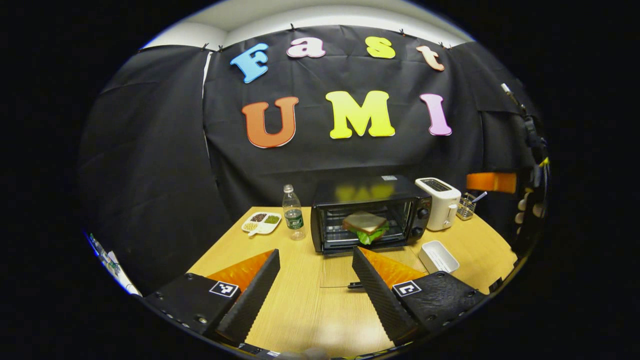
- Euclidean the surface at (420, 145)–the surface at (449, 181): 13.0 in
- Euclidean the surface at (390, 241)–the surface at (363, 141): 21.1 in
- Euclidean the surface at (286, 179)–the surface at (353, 148): 14.8 in
- d_depth(the surface at (335, 70), the surface at (390, 241)): 8.7 in
